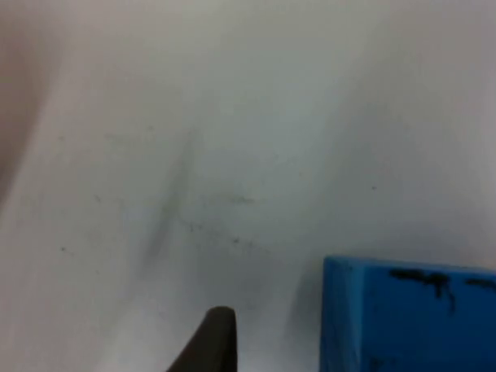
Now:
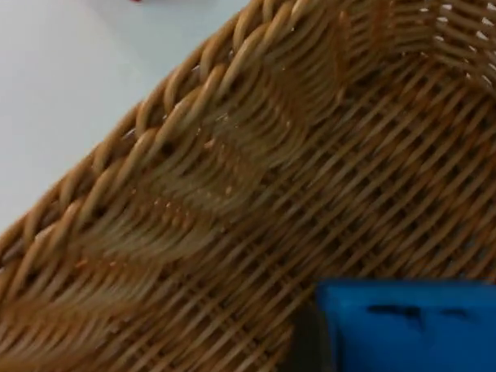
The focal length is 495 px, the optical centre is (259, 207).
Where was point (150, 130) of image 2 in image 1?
out of view
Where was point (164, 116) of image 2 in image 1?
out of view
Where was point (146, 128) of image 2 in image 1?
out of view
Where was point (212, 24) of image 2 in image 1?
out of view
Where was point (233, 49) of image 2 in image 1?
out of view
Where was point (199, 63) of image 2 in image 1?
out of view
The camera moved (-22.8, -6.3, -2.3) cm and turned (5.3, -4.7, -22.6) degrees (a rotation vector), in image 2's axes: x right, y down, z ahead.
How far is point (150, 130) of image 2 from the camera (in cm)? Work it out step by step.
Same point in image 1: out of view, so can't triangulate
Depth: about 13.4 cm
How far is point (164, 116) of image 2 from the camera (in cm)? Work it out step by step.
Same point in image 1: out of view, so can't triangulate
Depth: about 13.5 cm
